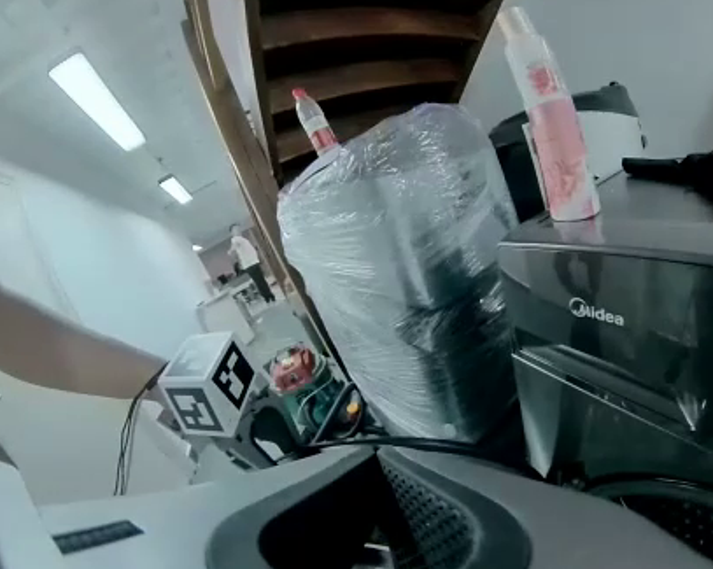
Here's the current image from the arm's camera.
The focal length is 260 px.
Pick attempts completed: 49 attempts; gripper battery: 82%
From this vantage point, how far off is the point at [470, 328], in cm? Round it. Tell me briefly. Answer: Around 58 centimeters.
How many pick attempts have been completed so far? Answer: 49 attempts
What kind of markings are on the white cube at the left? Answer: It has black square markers with blocky white patterns inside them.
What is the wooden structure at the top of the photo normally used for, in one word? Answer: Climbing
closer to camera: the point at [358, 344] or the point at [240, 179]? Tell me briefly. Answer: Looks like the point at [358, 344].
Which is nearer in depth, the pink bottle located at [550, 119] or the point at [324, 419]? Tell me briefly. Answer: The pink bottle located at [550, 119] is nearer.
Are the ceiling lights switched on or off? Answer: Switched on
